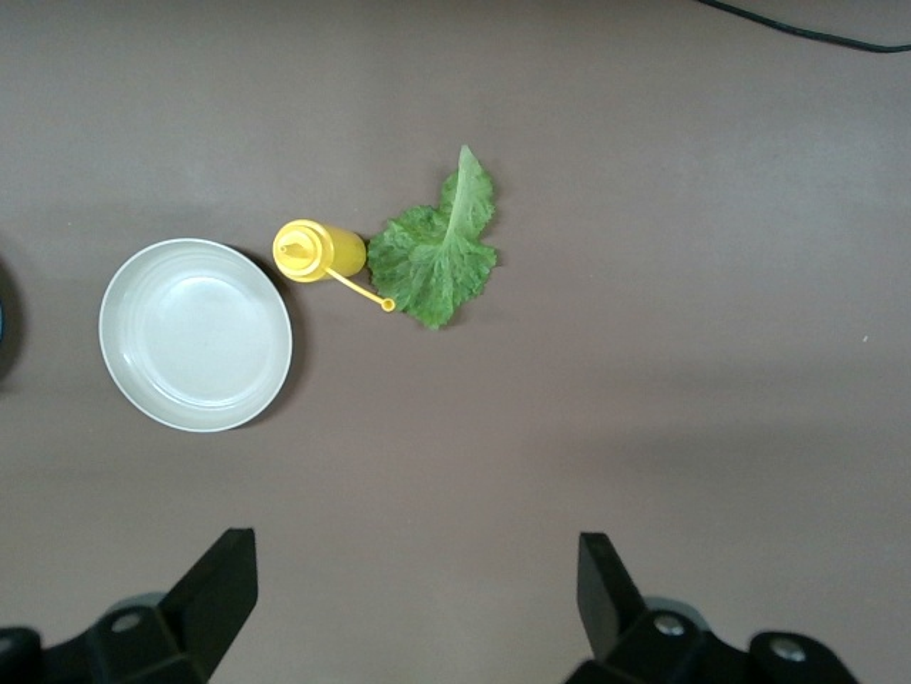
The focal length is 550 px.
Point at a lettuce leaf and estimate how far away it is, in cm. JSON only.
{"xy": [429, 262], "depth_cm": 54.3}
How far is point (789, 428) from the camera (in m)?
0.577
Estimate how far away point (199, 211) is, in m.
0.558
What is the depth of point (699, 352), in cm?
56.7
